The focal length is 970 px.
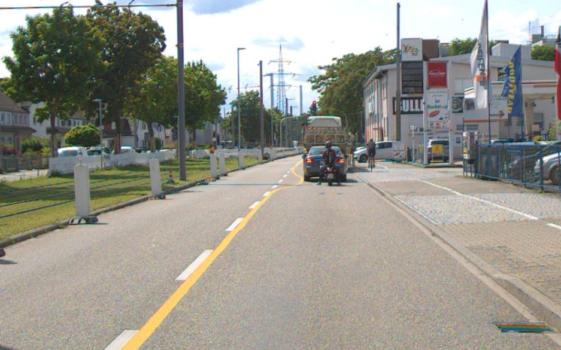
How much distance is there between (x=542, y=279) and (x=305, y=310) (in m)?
2.85

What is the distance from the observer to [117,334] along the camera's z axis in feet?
26.3

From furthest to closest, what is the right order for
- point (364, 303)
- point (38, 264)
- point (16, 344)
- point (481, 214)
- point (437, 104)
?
point (437, 104) > point (481, 214) > point (38, 264) > point (364, 303) > point (16, 344)

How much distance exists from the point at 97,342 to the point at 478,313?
11.5ft

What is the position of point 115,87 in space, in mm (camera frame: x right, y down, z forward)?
(-12150, -6221, 72364)

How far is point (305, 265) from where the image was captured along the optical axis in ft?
40.6

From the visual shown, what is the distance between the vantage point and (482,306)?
9.33 metres

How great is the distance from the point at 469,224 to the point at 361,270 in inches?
259

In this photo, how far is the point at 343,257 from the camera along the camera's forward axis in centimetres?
1341

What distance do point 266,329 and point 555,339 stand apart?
2.40 metres

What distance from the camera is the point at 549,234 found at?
1546cm

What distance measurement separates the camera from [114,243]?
15.7 metres

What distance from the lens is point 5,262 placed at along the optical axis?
1401cm

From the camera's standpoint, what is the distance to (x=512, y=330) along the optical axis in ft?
27.4

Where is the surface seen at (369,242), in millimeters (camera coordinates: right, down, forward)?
(1405, 1020, 15304)

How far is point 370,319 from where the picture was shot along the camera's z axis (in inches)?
342

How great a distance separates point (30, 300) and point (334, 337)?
3731mm

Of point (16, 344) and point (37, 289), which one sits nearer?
point (16, 344)

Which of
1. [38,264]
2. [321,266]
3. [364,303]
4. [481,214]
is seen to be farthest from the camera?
[481,214]

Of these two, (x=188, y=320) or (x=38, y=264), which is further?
(x=38, y=264)

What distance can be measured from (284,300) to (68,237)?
8.59m

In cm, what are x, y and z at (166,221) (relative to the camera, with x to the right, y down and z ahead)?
(-230, 89, 1979)

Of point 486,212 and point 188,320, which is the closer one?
point 188,320
